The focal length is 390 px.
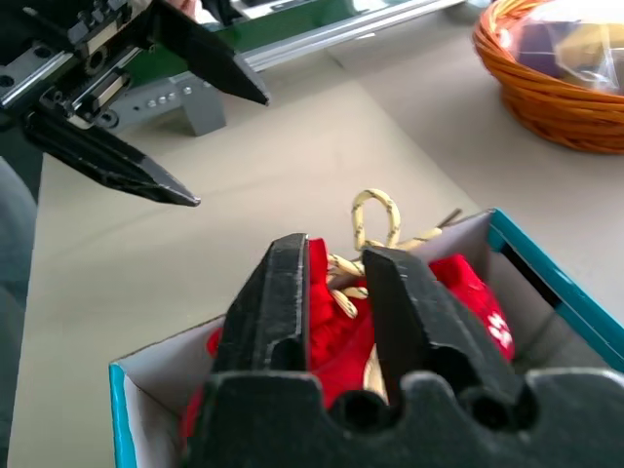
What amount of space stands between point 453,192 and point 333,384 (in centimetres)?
23.8

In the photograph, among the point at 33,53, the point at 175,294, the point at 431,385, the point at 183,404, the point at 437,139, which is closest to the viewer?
the point at 431,385

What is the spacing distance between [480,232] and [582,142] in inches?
8.68

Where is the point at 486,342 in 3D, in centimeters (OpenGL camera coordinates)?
(3.4, -2.0, -7.1)

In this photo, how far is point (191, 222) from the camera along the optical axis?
0.333m

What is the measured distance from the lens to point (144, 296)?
0.284 metres

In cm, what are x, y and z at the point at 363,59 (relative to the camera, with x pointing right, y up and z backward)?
(7.5, 23.0, -50.7)

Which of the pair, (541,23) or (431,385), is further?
(541,23)

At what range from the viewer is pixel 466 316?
0.243 ft

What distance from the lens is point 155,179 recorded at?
0.183 meters

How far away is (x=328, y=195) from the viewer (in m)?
0.343

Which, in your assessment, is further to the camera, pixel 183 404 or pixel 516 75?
pixel 516 75

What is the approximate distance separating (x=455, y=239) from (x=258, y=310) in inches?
6.63

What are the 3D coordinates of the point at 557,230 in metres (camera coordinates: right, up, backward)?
(0.200, 0.002, -0.304)

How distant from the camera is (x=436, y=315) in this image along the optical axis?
72 millimetres

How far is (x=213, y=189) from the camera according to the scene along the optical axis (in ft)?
1.180

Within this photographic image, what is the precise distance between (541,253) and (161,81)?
35.3cm

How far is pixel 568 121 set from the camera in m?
0.330

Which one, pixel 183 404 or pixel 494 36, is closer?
pixel 183 404

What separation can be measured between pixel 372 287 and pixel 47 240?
0.346 metres

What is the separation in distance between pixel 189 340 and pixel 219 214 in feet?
0.562

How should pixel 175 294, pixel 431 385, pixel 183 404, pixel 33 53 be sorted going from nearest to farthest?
pixel 431 385, pixel 33 53, pixel 183 404, pixel 175 294

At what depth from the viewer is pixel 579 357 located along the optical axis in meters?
0.187
